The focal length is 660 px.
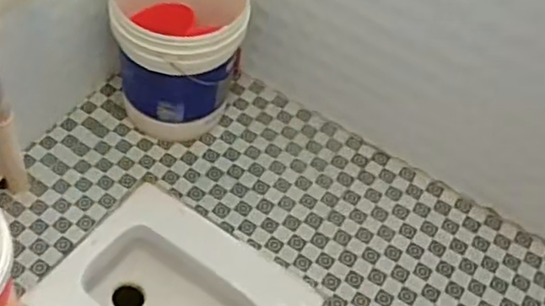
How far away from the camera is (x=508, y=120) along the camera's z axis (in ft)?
5.290

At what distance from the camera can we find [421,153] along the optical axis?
1789 mm

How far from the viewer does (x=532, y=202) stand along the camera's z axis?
5.494ft

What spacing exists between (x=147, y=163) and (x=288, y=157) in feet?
1.199

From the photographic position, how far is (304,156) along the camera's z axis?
175.4 centimetres

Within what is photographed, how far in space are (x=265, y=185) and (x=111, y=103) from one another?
18.40 inches

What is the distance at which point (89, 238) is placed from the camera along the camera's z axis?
59.29 inches

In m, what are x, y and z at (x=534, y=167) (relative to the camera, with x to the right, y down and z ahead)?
(0.596, 0.036, 1.631)

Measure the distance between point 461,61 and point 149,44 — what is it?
0.716m

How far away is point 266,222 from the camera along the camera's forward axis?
1.598 m

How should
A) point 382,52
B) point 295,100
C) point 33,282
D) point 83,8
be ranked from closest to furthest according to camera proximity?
point 33,282
point 83,8
point 382,52
point 295,100

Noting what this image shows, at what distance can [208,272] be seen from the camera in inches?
62.29

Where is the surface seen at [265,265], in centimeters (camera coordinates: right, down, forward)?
(-2.1, 26.3, 155.2)

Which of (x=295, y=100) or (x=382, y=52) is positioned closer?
(x=382, y=52)

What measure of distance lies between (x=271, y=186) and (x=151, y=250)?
1.109 feet

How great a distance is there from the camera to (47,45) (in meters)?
1.508

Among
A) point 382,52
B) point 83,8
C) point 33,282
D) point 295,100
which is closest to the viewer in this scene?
point 33,282

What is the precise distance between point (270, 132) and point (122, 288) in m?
0.561

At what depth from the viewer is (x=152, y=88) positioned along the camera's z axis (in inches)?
60.76

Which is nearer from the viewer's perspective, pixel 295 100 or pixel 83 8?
pixel 83 8

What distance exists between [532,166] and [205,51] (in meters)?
0.804

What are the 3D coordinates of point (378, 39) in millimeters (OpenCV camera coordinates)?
(251, -276, 1686)

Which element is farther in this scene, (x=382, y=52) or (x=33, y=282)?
(x=382, y=52)
